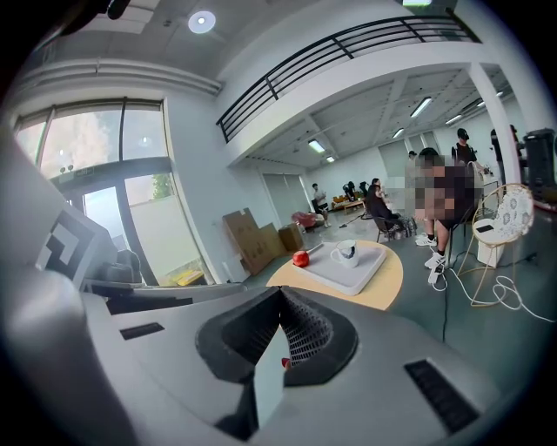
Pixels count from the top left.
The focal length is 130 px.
Prompt: depth of the cup at (x=345, y=253)
Answer in m. Round it. Tell me briefly.
Response: Close to 0.4 m.

Prompt: Distance between the surface at (x=270, y=125) and the cup at (x=345, y=253) please
Answer in m. Round it. Tell me briefly.
Response: About 2.4 m.

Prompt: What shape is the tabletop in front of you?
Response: Round, like a disc

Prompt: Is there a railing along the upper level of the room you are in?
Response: Yes, a black railing runs along the upper level.

Prompt: What's the distance to the surface at (x=329, y=194) from the camera position, in m? Round it. Tell me briefly.
Response: Maybe 6.1 m.

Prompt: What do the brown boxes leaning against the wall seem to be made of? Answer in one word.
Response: Cardboard

Prompt: What's the range from the camera to the surface at (x=226, y=149), in m? Round it. Tell me briefly.
Response: Around 2.6 m.

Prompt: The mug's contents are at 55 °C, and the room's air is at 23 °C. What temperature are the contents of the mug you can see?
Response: The mug's contents are at 55 °C.

